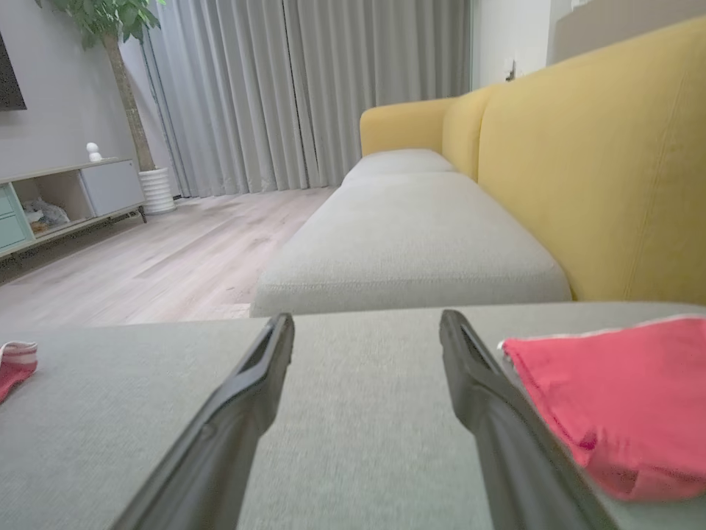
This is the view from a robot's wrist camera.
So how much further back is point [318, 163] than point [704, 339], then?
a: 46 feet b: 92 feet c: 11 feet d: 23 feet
c: 11 feet
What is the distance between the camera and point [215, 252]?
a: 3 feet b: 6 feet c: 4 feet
b: 6 feet
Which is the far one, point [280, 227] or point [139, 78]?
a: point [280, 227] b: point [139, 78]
b: point [139, 78]
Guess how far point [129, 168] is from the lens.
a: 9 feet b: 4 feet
a: 9 feet
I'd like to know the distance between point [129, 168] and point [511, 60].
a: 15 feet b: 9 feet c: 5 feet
b: 9 feet
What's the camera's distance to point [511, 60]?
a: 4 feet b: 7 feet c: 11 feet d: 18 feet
b: 7 feet
